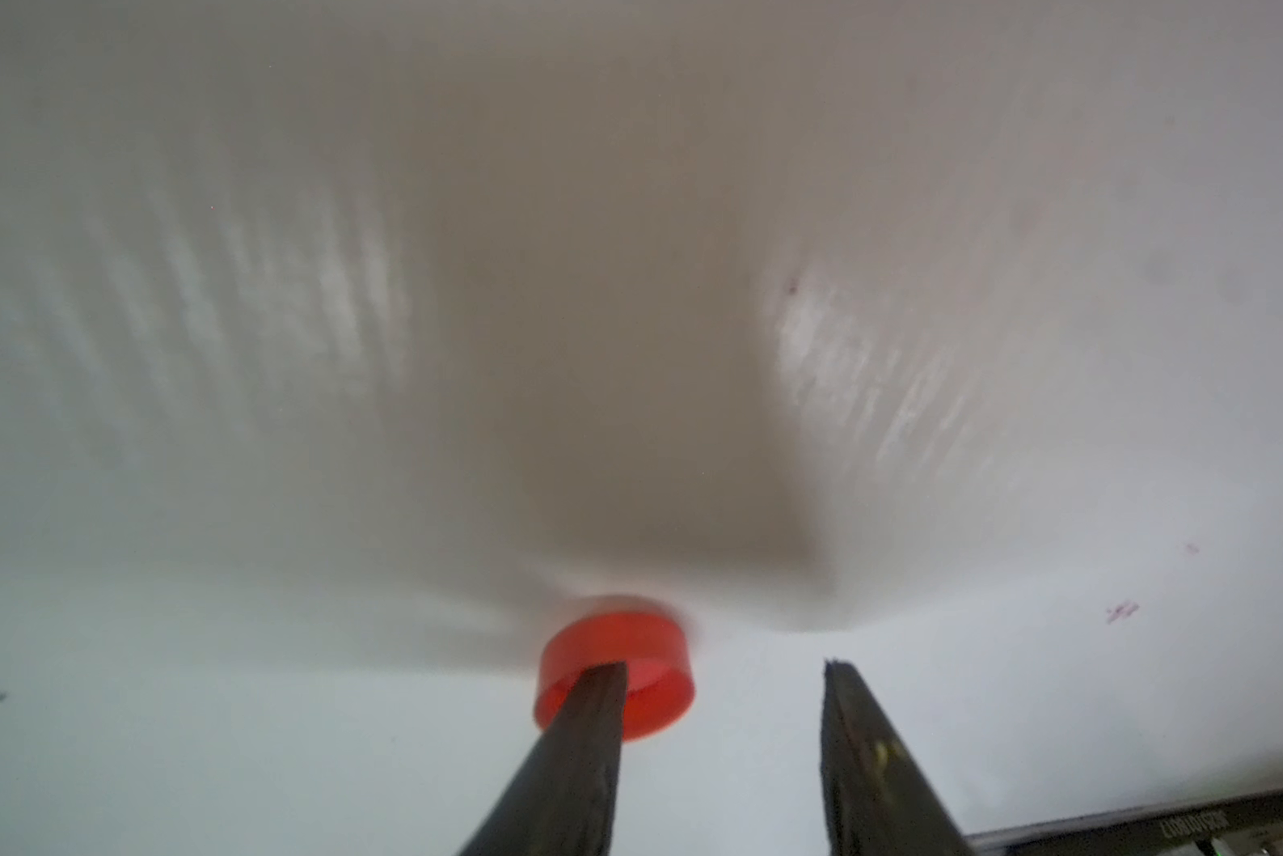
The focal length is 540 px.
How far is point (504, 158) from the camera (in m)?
0.047
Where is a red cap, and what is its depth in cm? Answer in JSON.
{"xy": [622, 636], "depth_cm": 8.6}
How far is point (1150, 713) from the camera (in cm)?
16.8
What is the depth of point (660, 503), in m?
0.076
